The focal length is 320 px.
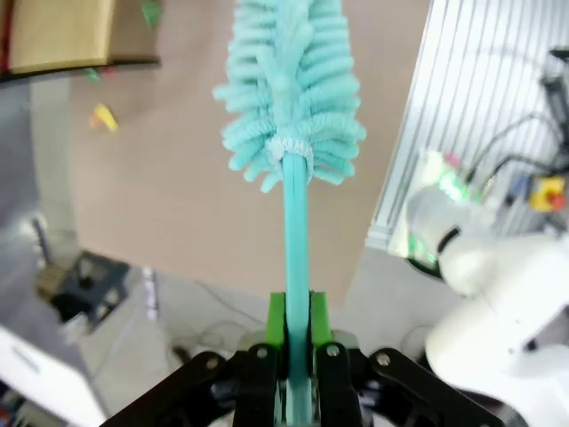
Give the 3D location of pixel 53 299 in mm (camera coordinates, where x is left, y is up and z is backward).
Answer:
(1263, -429, -1373)

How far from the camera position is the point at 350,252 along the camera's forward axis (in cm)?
58.2

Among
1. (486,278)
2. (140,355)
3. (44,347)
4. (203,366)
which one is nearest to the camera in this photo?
(203,366)

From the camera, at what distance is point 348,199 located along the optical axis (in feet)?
1.763

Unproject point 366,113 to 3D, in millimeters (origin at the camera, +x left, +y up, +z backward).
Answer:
(-120, 163, -471)

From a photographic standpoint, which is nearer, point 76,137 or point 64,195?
point 76,137

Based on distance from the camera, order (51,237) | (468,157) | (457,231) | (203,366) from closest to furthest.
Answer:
(203,366) → (457,231) → (468,157) → (51,237)

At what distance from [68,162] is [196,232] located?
4.918 feet

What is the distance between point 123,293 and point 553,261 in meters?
2.144

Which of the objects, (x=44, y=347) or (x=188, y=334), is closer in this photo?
(x=188, y=334)

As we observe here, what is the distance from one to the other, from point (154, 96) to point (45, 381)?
4.448ft

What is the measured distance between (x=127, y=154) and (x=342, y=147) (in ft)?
1.677

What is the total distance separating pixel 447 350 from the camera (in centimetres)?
37.6

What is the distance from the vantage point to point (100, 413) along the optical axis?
3.329ft

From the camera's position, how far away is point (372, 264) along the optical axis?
156.6 centimetres

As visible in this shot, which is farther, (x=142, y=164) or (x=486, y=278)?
(x=142, y=164)

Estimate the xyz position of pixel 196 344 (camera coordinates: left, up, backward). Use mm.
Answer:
(618, -844, -2009)

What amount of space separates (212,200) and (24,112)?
5.939 feet

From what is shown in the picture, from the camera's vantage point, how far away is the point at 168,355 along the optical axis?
2107 millimetres

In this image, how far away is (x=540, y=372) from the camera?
0.291 m

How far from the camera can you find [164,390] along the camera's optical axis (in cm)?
8.2

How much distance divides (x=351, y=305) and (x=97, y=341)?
203.3 cm

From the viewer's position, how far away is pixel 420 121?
600 mm
